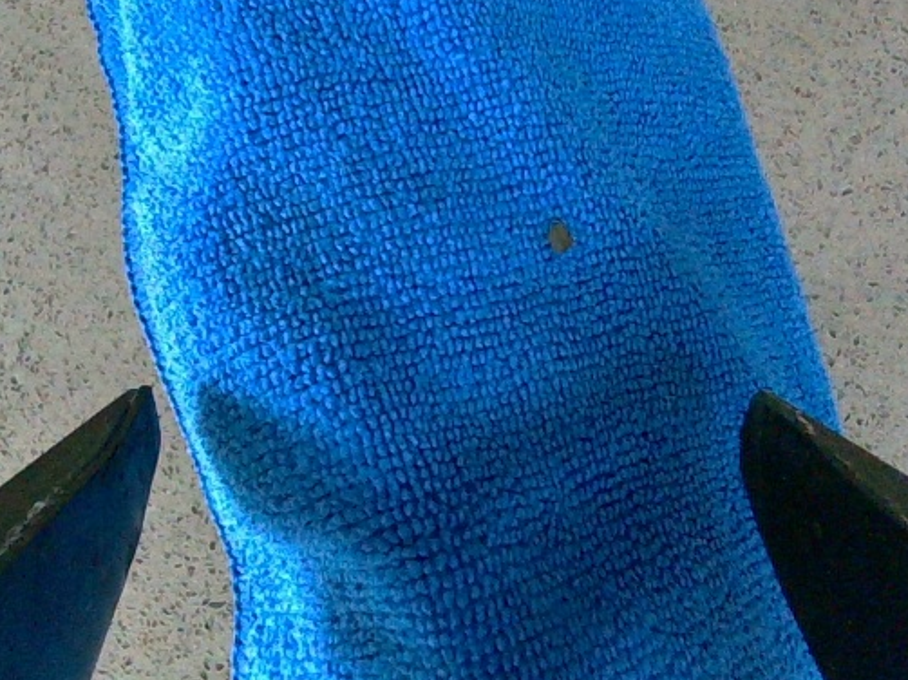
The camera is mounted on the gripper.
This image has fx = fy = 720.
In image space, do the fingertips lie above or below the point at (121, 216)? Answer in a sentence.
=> The fingertips appear below the point at (121, 216) in the picture.
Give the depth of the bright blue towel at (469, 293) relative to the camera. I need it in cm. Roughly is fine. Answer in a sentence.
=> The distance between the camera and the bright blue towel at (469, 293) comes out to 10 centimetres.
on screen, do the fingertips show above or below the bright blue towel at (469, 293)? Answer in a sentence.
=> The fingertips appear below the bright blue towel at (469, 293) in the 2D image.
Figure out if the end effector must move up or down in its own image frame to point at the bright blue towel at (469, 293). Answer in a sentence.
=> Going by the hand-eye camera, the hand must shift toward the bright blue towel at (469, 293) up.
